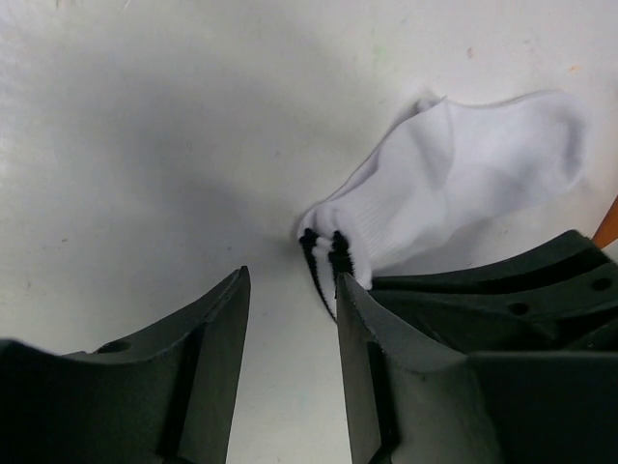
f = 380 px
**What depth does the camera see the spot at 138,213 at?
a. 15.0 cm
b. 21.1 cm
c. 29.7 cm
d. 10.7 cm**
a

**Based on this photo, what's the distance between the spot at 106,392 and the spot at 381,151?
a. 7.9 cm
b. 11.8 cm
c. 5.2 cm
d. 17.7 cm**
d

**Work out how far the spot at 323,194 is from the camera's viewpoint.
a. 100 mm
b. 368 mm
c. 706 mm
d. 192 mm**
d

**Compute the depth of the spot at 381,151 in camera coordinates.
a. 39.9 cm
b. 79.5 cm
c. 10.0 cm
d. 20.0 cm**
d

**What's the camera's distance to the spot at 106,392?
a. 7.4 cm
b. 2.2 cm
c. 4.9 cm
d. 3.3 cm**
c

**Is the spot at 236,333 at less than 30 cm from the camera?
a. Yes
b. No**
a

